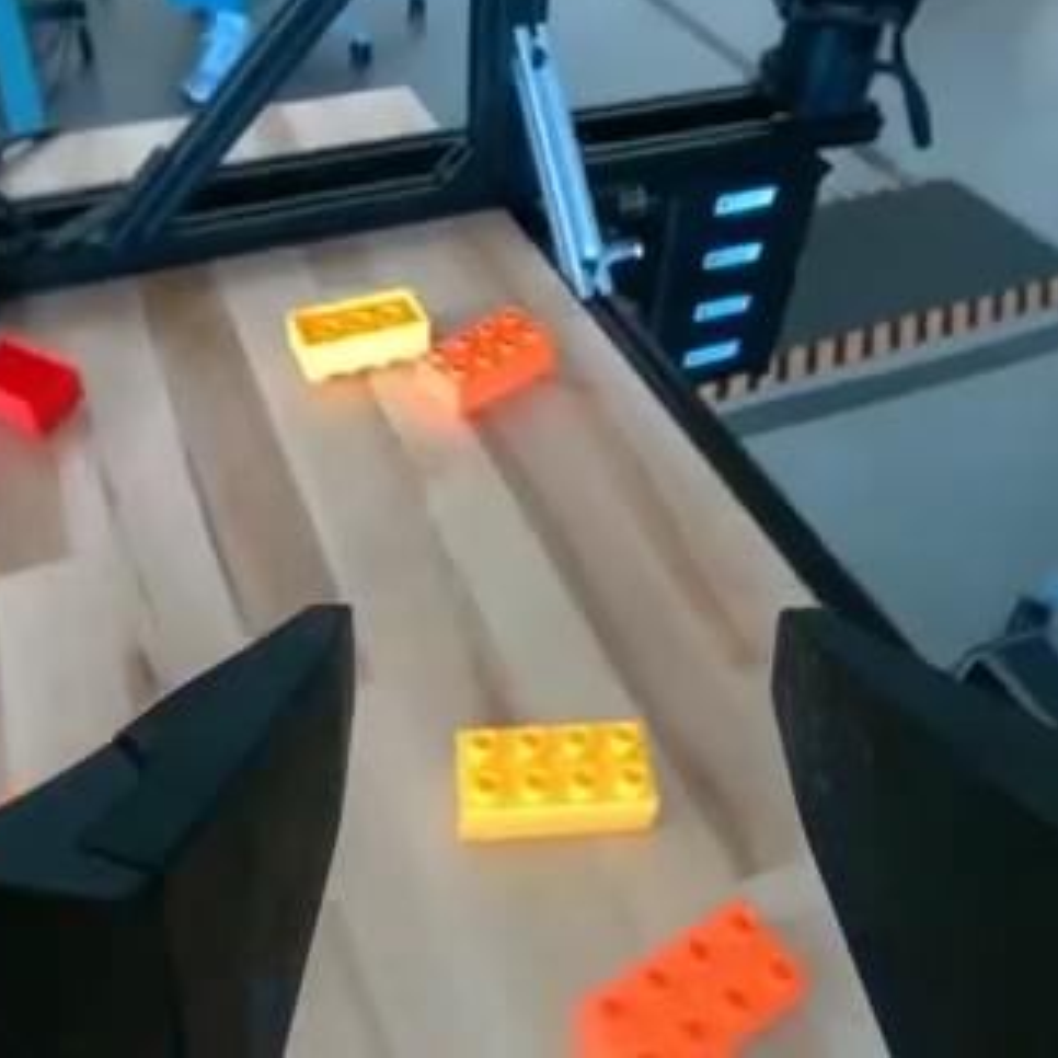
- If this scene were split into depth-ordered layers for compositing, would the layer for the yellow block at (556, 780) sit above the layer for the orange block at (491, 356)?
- yes
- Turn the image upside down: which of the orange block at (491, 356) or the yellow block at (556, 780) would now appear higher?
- the yellow block
